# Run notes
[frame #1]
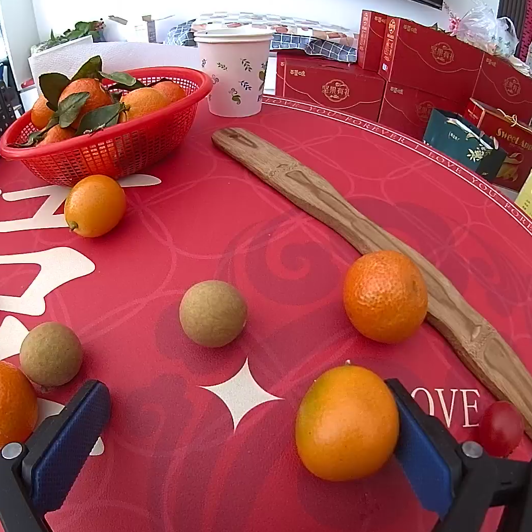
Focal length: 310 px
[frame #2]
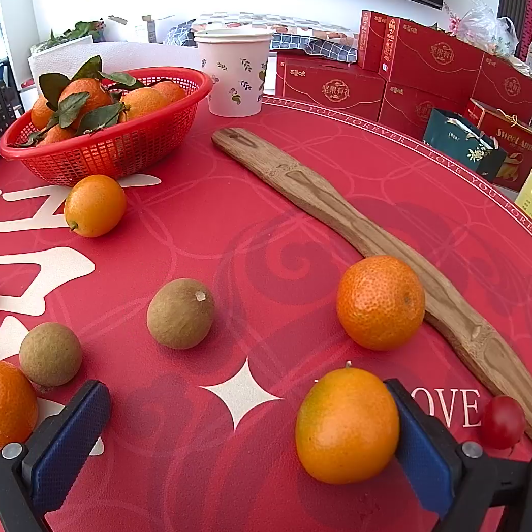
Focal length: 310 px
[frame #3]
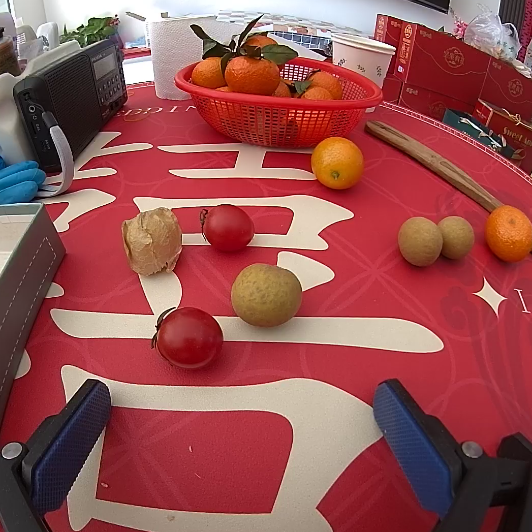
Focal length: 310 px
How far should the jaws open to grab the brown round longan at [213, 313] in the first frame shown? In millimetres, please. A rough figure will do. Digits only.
25

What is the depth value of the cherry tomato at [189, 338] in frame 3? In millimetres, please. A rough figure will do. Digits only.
105

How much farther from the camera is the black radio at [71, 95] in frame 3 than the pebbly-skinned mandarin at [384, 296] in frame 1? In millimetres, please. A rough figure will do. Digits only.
82

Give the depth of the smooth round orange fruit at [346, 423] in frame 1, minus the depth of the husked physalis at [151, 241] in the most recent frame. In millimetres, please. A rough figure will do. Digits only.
-51

